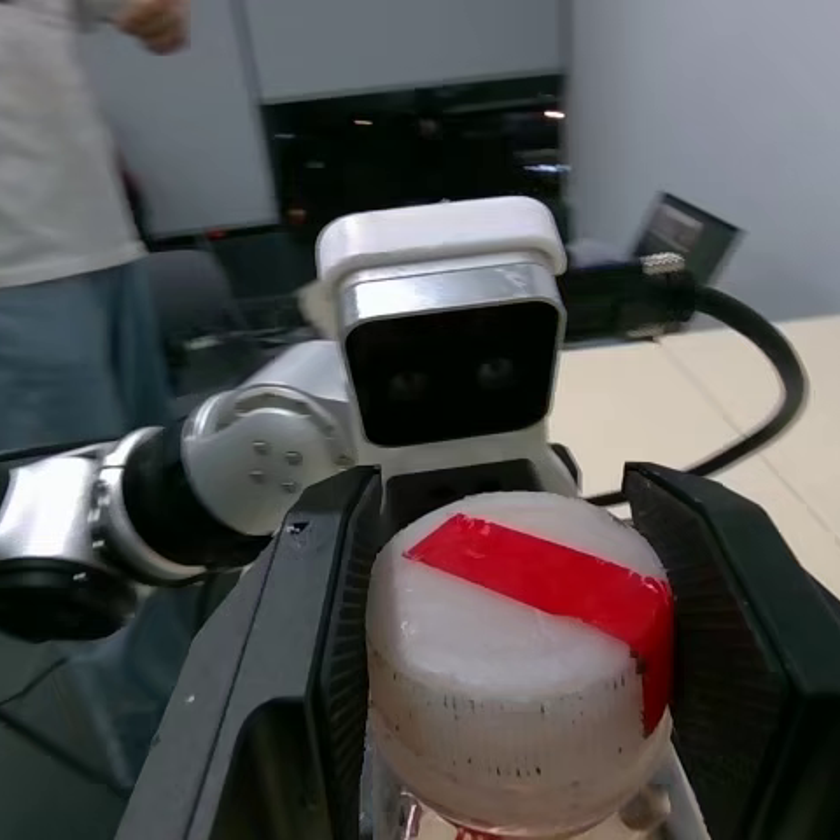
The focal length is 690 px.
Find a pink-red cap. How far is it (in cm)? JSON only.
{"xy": [517, 641], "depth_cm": 7.5}
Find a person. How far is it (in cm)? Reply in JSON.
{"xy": [4, 156], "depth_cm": 85.5}
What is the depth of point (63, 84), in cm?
88.7
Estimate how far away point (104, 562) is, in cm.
26.4
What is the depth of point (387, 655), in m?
0.078
